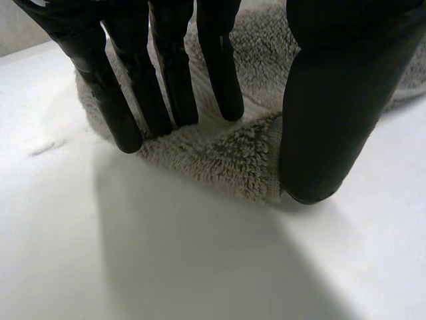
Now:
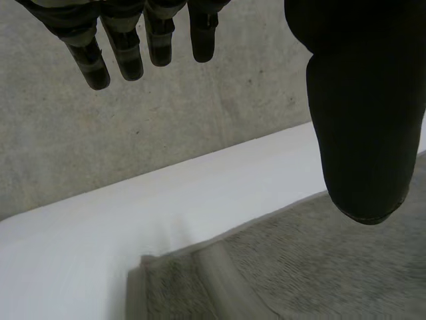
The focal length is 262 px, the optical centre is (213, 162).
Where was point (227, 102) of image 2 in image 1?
out of view
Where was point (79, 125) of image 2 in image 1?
out of view
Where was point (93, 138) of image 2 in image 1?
out of view
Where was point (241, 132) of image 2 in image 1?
out of view
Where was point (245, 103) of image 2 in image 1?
out of view
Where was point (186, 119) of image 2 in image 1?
out of view
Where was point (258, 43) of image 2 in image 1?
out of view
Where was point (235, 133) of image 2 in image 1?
out of view
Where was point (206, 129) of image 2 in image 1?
out of view
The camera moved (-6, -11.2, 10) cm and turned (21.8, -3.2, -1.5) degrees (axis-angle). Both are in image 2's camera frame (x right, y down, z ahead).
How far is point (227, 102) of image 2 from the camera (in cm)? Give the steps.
Match in image 1: out of view, so can't triangulate
Estimated depth ≈ 66.5 cm
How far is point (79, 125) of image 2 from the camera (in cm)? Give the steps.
Match in image 1: out of view, so can't triangulate
Estimated depth ≈ 57.1 cm
